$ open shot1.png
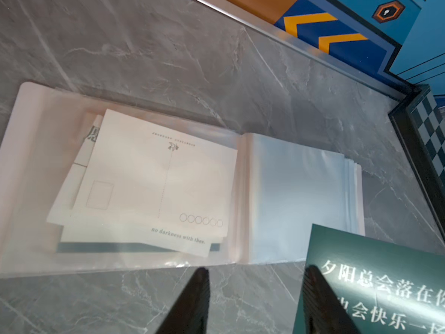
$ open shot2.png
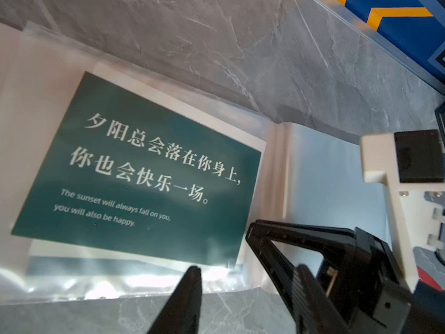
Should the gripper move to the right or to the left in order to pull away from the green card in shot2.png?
right
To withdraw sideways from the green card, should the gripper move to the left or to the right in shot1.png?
left
